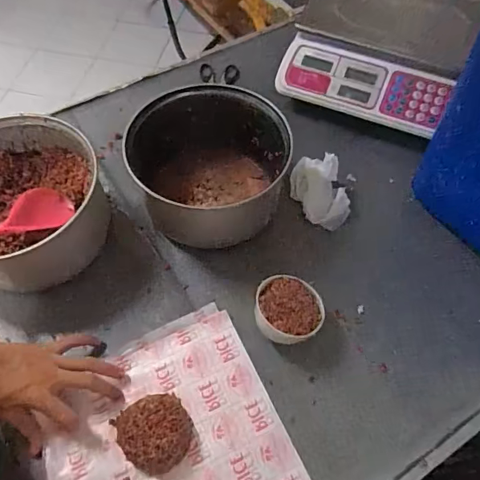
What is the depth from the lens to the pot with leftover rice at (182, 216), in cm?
66.3
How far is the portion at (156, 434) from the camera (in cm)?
51.8
